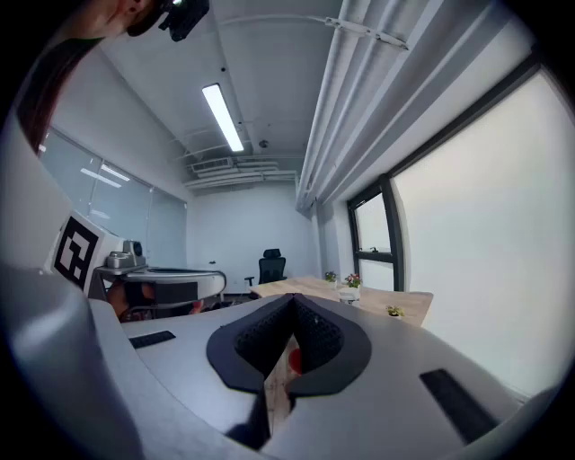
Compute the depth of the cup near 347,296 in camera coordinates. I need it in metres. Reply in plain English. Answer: Relative to the camera, the cup near 347,296 sits at a depth of 0.495 m.
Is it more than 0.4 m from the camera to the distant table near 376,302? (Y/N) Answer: Y
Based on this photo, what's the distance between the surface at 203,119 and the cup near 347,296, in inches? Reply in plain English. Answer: The distance of the surface at 203,119 from the cup near 347,296 is about 125.2 in.
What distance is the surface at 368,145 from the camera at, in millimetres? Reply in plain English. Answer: The surface at 368,145 appears at a camera distance of 1045 mm.
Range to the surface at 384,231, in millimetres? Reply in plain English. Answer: In this image, the depth of the surface at 384,231 is roughly 1424 mm.
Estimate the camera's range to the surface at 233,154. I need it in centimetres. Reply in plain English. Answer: In this image, the depth of the surface at 233,154 is roughly 287.7 cm.
